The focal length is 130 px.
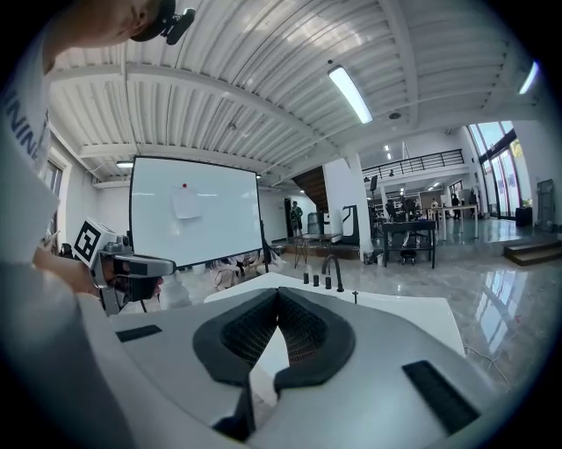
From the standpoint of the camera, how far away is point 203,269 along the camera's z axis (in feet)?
10.543

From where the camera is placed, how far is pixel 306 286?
102.3cm

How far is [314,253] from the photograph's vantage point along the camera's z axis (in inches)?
151.70

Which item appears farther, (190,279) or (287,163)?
(287,163)

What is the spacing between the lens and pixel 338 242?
369.7 cm

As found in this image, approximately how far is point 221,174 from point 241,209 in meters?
0.402

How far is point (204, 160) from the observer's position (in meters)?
2.885

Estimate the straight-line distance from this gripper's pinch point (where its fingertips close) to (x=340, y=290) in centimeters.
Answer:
97.4

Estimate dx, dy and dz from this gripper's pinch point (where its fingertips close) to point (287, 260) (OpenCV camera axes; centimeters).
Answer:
(27.6, 106.9, 372.8)

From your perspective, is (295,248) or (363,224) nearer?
(363,224)

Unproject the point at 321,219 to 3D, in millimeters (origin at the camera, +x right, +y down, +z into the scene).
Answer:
(1599, -94, 4755)

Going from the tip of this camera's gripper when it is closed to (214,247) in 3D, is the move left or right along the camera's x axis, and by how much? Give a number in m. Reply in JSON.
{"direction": "left", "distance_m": 0.562}

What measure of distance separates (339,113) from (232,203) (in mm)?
2412

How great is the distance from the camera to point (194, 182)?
1009mm

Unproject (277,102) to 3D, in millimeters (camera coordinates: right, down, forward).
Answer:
(-21, -1830, 1609)

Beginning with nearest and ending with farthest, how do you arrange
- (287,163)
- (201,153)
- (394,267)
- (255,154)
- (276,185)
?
(394,267), (201,153), (255,154), (287,163), (276,185)

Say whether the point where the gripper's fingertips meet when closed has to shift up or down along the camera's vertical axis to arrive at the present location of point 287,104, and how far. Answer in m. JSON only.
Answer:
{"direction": "up", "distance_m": 1.904}

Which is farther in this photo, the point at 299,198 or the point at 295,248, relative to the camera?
the point at 299,198

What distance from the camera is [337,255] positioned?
3.335m

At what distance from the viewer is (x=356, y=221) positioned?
3.190m

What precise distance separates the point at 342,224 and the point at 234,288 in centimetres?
340.7

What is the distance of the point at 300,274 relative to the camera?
2.677 meters

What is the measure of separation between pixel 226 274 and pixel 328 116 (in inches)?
134.41

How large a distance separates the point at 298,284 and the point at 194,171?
1343 mm

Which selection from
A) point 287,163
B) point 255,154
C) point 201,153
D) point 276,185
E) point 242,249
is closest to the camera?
point 242,249

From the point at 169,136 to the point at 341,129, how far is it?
3223mm

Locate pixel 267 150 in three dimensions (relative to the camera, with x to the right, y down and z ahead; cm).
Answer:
(-27.6, -179.4, 306.4)
